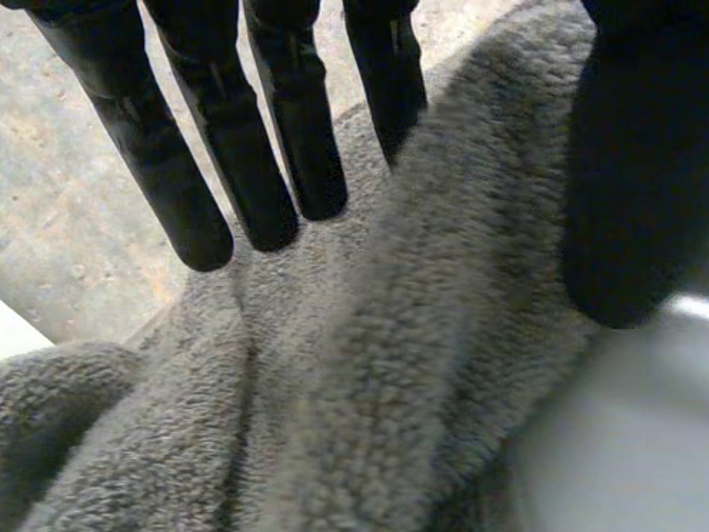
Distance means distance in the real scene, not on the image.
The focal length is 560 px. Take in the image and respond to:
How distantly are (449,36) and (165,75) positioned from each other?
0.802ft

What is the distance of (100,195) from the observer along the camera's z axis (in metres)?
0.45

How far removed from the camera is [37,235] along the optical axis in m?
0.45

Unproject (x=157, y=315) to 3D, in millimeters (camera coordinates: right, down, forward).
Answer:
(-167, 42, 480)

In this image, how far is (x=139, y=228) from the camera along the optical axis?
46.6 centimetres

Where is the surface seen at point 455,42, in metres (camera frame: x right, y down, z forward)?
(0.090, -0.199, 0.504)

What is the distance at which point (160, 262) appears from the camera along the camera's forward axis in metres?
0.47

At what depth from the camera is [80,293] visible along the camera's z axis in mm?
463

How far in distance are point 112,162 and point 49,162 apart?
0.04 meters

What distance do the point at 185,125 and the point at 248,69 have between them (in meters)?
0.07

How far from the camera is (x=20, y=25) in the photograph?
420mm

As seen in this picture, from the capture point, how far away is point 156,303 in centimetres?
47.9

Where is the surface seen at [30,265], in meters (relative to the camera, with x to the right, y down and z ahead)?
(-0.256, 0.000, 0.450)

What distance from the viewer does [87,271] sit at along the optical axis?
461 millimetres

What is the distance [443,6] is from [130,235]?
332mm

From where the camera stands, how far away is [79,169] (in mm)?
447
